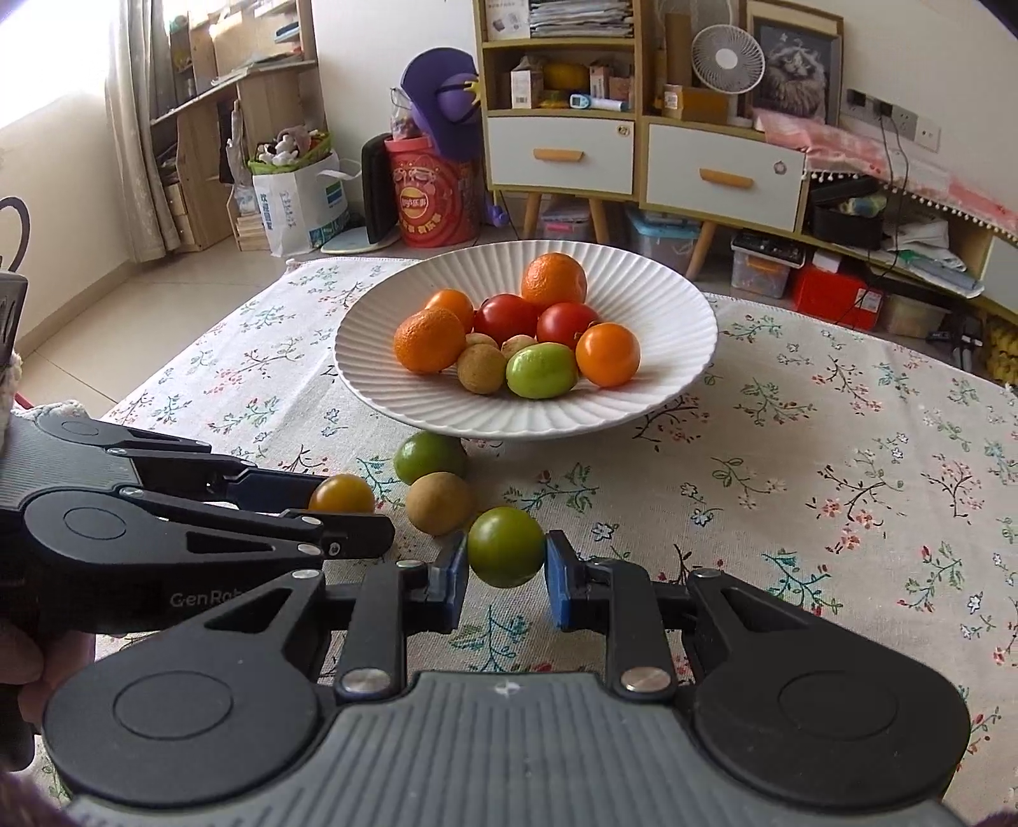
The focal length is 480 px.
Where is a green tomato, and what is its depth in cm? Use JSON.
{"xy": [507, 546], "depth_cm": 12.6}
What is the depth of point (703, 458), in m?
0.216
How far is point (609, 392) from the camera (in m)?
0.215
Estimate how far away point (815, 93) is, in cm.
76.2
